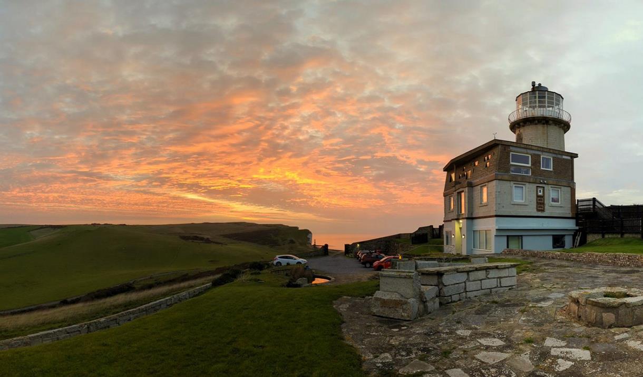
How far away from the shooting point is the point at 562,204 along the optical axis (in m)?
37.1

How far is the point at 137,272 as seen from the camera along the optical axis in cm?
4594

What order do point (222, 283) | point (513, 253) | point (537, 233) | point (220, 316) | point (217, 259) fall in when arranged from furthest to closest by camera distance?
point (217, 259) > point (537, 233) > point (513, 253) > point (222, 283) > point (220, 316)

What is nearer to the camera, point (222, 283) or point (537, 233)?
point (222, 283)

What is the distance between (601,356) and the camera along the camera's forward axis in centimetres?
738

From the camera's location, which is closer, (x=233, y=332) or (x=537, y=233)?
(x=233, y=332)

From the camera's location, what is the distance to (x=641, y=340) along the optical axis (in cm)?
774

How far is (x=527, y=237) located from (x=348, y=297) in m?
29.0

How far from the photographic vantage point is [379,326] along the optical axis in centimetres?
1126

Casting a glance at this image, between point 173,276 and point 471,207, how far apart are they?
36.9 m

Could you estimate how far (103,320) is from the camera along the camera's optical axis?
20.3 meters

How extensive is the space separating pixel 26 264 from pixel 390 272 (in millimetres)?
62542

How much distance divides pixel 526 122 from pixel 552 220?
1233cm

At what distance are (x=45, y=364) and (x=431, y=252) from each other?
42026 mm

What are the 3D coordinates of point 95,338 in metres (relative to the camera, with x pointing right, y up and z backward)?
(-7.38, -4.91, -10.86)

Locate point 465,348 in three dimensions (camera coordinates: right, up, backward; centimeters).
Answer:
(380, -421, -875)

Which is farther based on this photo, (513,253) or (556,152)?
(556,152)

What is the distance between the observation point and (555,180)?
3672 cm

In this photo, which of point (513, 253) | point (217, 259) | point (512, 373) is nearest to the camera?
point (512, 373)

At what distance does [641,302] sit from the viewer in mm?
8836

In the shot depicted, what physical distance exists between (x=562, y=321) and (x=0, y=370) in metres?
15.3

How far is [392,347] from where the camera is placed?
9414 millimetres

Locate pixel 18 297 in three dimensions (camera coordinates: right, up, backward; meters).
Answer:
(-32.41, -11.62, -35.56)
